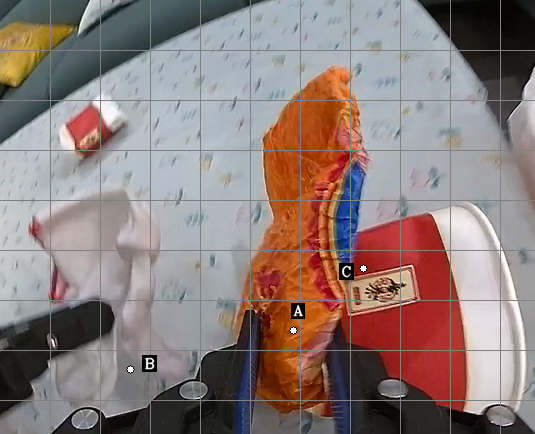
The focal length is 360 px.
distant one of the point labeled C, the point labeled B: The point labeled B
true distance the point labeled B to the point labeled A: 17.4 centimeters
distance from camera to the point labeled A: 9.9 centimeters
